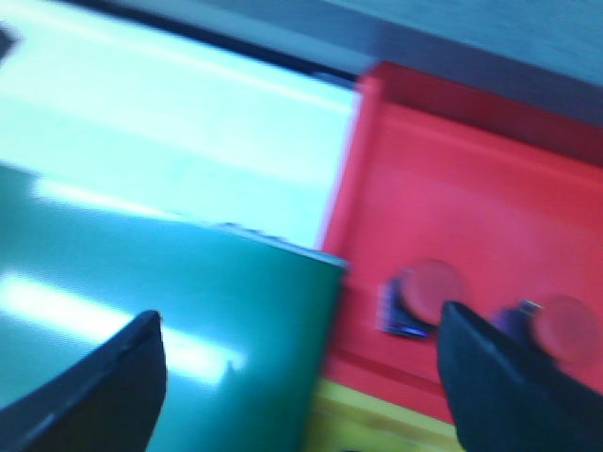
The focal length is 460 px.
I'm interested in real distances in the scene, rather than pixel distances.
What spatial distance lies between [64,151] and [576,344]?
0.370 metres

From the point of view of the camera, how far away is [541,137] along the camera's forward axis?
37.6 cm

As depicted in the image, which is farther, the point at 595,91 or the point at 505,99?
the point at 505,99

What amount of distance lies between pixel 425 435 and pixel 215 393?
13.9cm

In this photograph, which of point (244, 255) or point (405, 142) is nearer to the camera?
point (244, 255)

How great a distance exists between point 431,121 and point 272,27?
150 millimetres

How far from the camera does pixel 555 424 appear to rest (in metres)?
0.068

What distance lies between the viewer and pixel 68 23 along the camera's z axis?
398mm

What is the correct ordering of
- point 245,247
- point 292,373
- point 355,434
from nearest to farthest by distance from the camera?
point 292,373, point 245,247, point 355,434

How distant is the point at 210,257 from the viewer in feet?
0.888

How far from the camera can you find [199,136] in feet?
1.223

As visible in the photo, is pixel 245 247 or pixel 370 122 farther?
pixel 370 122

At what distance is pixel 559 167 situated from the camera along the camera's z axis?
1.266 ft

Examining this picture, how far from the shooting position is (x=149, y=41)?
398 millimetres

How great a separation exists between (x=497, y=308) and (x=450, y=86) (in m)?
0.169

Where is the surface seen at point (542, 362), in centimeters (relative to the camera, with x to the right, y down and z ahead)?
(4.5, 2.7, 8.6)

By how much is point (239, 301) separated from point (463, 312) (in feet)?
0.566

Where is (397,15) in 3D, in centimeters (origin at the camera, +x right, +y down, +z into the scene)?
(6.6, -13.3, 31.1)

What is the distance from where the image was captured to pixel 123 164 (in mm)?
359

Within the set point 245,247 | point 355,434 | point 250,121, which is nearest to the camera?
point 245,247

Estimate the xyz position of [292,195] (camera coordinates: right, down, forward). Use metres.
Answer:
(-0.005, -0.015, 0.363)

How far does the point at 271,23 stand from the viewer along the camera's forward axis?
347mm

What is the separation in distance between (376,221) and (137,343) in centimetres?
27.8
